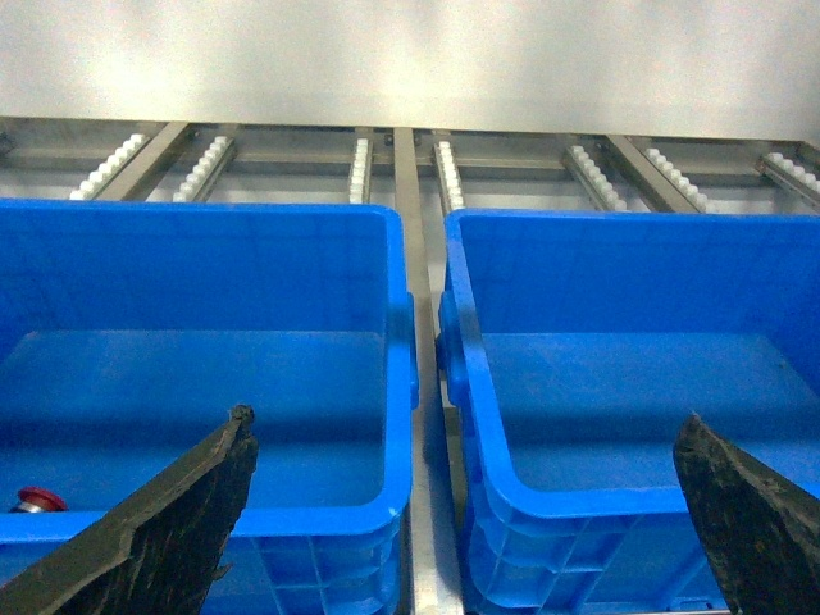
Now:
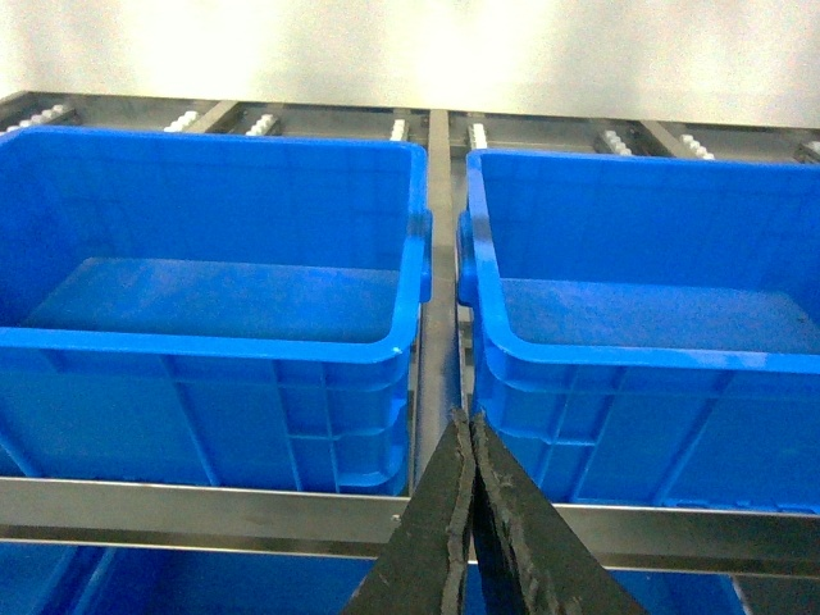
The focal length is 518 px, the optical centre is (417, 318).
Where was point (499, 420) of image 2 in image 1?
[499, 549]
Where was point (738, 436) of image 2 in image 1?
hidden
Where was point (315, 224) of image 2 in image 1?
[283, 290]
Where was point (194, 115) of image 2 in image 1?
[140, 139]
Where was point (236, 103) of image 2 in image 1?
[186, 124]
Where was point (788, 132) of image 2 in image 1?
[749, 144]
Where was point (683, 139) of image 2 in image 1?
[651, 155]
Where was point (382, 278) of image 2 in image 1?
[358, 340]
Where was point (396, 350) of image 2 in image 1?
[392, 512]
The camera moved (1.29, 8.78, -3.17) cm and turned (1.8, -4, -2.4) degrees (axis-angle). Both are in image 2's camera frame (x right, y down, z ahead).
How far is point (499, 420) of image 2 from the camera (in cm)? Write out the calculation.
Match in image 1: (499, 549)
Lens distortion: small
Without the rotation = (499, 549) rotated by (-1.8, 4, 2.4) degrees = (528, 576)
Parallax in y = 576 - 420 = 156 px
Pixels from centre = 576 - 318 = 258 px
Depth = (focal length * move down - pixels from centre * move ahead) / parallax = (518 * 8.78 - 258 * (-3.17)) / 156 = (4548.04 - (-817.86)) / 156 = 5365.9 / 156 = 34.4 cm
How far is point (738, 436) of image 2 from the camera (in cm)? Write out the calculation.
Match in image 1: hidden, so can't triangulate
Depth by eye: about 33.0 cm
